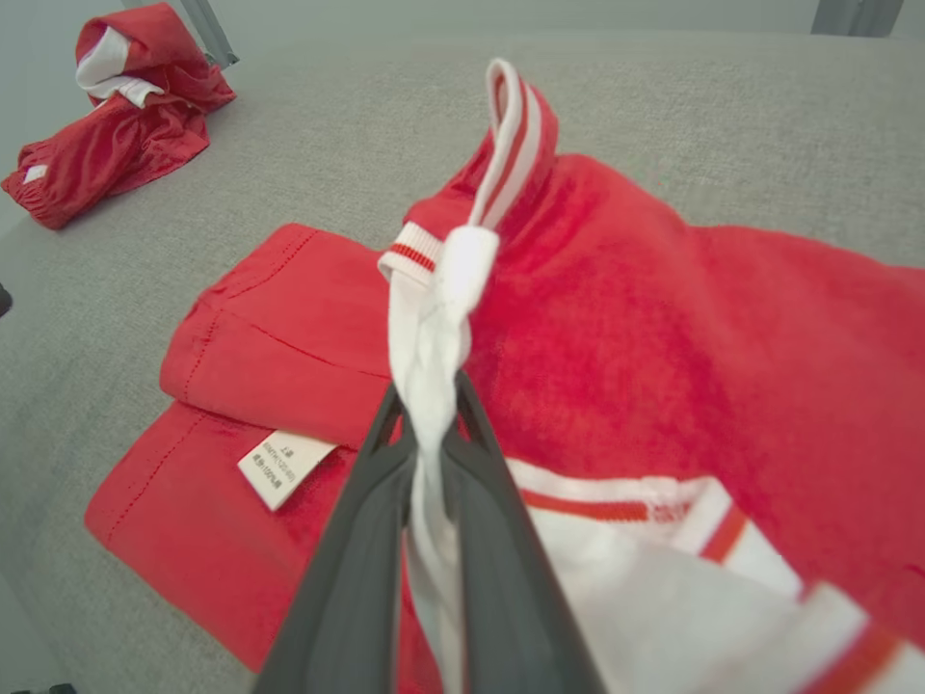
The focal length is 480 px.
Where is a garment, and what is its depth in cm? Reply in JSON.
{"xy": [147, 78], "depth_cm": 32.8}
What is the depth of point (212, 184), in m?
0.32
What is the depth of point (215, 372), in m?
0.19
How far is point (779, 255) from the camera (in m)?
0.15
